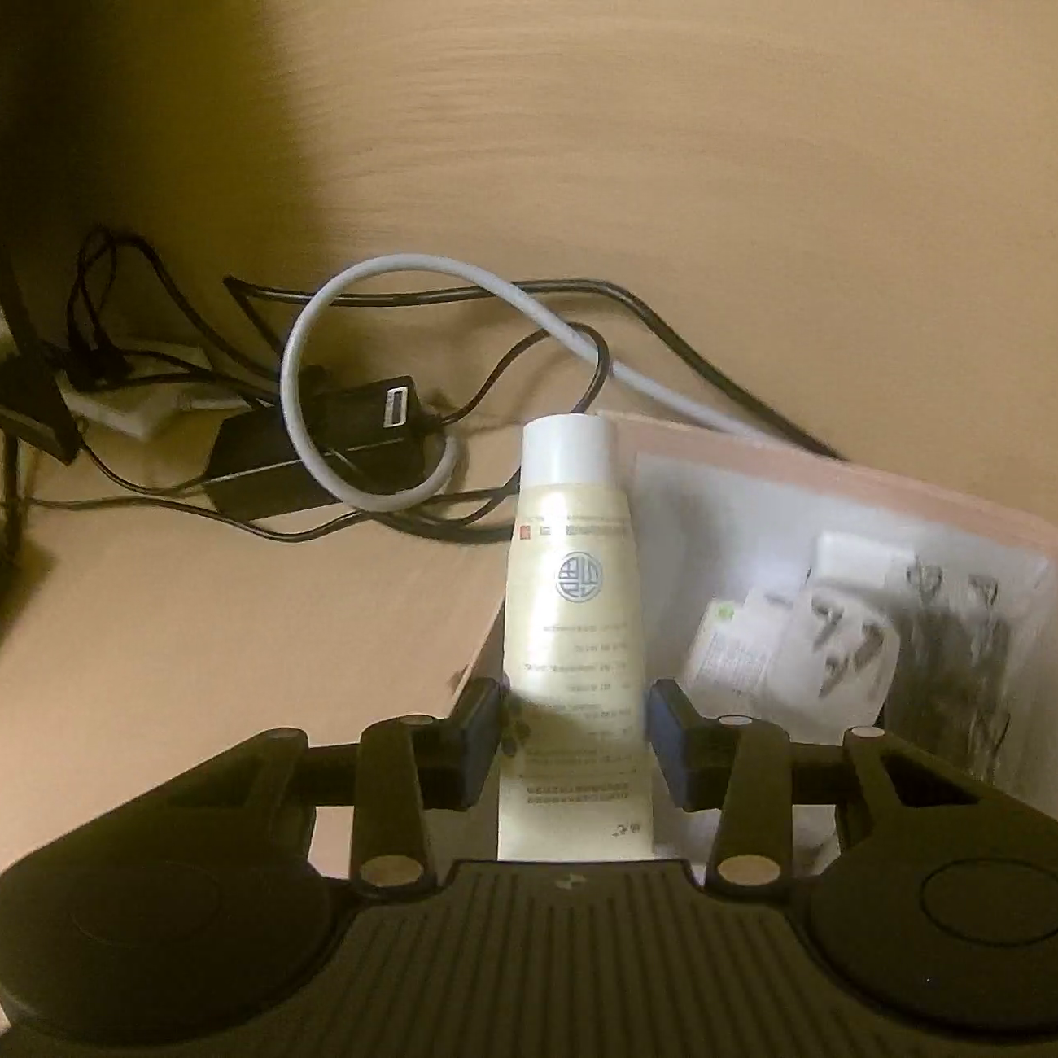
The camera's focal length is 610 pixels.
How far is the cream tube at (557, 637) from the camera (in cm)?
13.9
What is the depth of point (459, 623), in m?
0.25
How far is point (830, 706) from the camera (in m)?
0.17
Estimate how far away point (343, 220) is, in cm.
24.2
